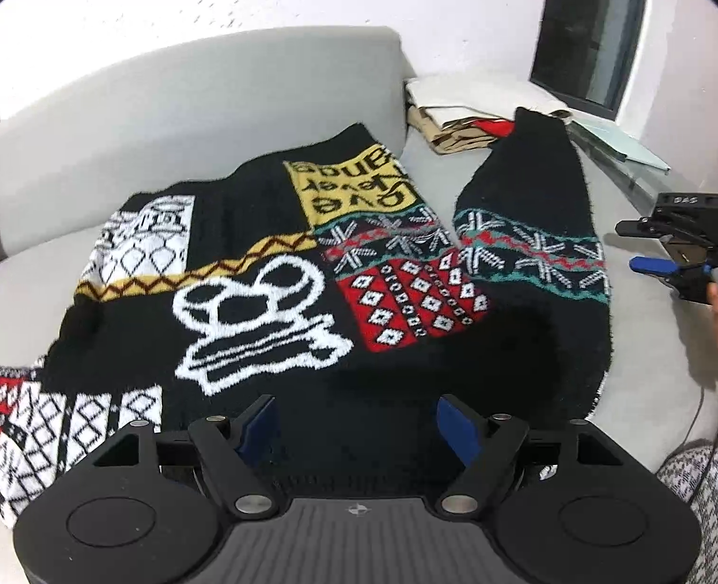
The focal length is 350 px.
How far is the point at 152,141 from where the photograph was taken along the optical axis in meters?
0.42

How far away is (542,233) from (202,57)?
0.49 metres

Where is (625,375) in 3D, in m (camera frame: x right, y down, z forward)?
(0.221, 0.064, 0.228)

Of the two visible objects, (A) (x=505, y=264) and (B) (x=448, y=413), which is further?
(A) (x=505, y=264)

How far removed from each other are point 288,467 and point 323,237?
24.0cm

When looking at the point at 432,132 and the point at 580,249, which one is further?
the point at 432,132

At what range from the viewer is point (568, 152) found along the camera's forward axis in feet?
1.21

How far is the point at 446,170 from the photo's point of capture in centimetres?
43.4

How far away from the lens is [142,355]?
0.27m

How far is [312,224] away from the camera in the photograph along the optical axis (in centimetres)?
38.1

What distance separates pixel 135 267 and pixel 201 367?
0.565 feet

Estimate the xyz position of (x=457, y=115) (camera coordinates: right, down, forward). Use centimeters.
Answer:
(12.6, -23.1, 41.1)

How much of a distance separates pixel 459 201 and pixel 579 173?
0.17m

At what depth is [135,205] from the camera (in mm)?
417

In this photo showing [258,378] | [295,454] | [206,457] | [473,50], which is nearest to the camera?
[206,457]

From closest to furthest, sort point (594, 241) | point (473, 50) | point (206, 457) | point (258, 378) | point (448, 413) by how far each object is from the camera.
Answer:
1. point (206, 457)
2. point (448, 413)
3. point (258, 378)
4. point (594, 241)
5. point (473, 50)

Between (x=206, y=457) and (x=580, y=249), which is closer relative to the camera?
(x=206, y=457)

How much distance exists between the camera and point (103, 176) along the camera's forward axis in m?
0.42

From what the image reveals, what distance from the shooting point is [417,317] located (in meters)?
0.30

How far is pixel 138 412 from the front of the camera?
223 mm

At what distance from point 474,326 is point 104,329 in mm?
353

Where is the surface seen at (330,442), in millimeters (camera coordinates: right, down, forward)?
(-19, 95, 214)

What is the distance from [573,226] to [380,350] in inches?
9.12
